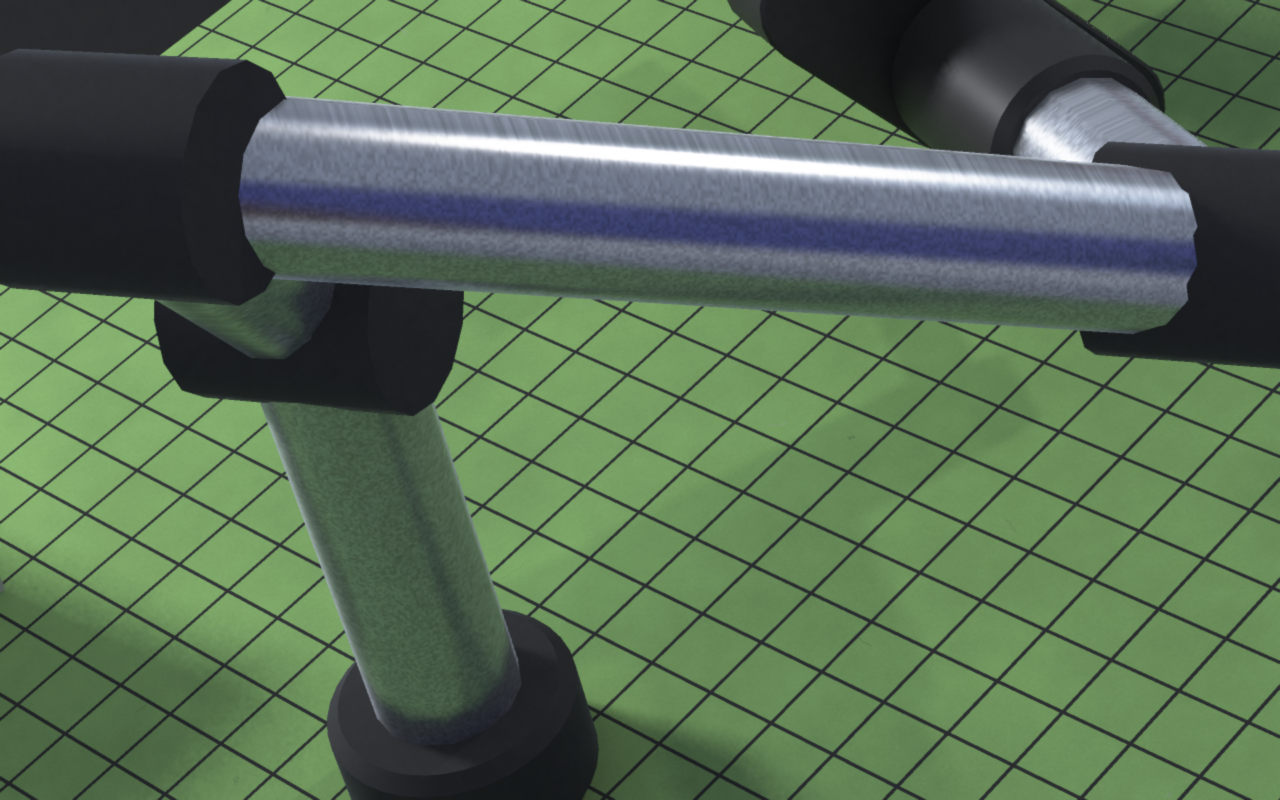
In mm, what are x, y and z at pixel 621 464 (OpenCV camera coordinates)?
(-5, 19, 1022)

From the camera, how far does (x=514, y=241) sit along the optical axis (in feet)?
2.485

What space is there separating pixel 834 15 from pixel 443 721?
0.703 feet

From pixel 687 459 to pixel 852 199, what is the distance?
0.246m

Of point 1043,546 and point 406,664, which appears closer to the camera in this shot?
point 406,664

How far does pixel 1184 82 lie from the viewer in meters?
1.102

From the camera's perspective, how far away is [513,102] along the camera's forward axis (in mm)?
1169

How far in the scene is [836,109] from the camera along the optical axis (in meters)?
1.129

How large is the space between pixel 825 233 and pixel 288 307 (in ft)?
0.402

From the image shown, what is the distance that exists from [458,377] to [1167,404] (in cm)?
21.9

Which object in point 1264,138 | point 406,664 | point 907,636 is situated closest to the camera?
point 406,664

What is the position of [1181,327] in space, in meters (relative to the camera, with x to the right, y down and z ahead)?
(0.128, -0.017, 0.820)

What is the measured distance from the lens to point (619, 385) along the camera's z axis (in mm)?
1049

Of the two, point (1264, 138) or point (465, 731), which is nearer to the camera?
point (465, 731)

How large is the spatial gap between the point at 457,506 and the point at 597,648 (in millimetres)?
114

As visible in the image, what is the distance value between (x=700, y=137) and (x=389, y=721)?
0.670 ft

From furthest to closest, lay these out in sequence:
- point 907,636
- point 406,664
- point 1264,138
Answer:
point 1264,138 → point 907,636 → point 406,664

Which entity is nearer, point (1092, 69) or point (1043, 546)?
point (1092, 69)

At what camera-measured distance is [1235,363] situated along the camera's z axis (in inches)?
32.77

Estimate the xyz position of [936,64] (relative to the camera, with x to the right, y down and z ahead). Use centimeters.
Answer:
(7.8, -8.9, 91.7)

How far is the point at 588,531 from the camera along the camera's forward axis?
3.292 feet

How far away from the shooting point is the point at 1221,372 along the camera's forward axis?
3.277 feet

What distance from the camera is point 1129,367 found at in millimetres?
1008
